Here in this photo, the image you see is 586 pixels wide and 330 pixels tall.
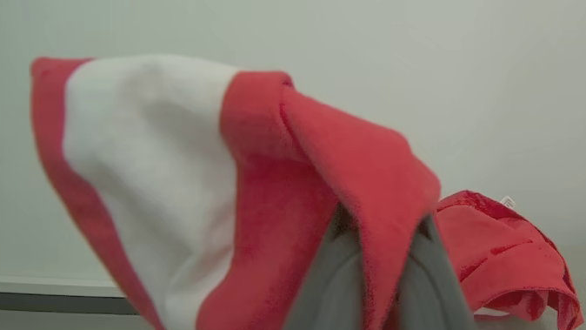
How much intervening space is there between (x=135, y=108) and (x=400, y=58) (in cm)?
58.1

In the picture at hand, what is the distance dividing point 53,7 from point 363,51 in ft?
1.37

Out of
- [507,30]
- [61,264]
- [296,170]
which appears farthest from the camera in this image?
[61,264]

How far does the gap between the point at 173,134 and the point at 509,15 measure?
642 millimetres

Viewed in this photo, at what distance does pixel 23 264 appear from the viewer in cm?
79.4

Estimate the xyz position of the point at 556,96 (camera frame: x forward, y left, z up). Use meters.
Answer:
(0.634, -0.431, 0.114)

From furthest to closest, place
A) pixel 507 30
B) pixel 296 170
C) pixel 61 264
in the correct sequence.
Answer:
pixel 61 264 > pixel 507 30 > pixel 296 170

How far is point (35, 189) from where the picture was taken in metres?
0.74

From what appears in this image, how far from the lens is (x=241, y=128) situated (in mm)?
91

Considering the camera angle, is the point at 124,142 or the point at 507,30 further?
the point at 507,30

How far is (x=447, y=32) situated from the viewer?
1.996ft

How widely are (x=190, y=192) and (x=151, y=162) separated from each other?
0.42 inches

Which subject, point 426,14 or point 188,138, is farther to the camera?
point 426,14

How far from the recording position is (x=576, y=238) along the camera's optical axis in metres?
0.74

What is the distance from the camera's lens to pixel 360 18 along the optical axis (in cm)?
61.0

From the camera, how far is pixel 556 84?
627mm

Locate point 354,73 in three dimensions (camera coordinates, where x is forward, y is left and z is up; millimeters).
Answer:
(642, -91, 139)

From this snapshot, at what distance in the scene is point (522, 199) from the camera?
0.71 metres

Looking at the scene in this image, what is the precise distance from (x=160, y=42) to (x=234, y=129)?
0.60m

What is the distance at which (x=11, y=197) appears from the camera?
74.5cm

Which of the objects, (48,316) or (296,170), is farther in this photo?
(48,316)

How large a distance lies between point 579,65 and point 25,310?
1.04 meters

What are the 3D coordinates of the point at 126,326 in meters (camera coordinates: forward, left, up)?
(0.849, 0.289, -0.285)
